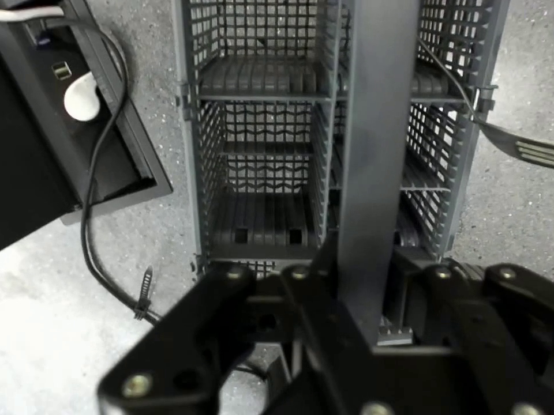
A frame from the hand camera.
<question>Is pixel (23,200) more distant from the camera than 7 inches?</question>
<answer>yes</answer>
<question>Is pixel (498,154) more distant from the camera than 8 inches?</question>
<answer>yes</answer>
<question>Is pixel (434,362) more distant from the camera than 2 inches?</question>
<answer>yes</answer>
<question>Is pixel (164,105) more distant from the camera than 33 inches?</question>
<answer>no</answer>
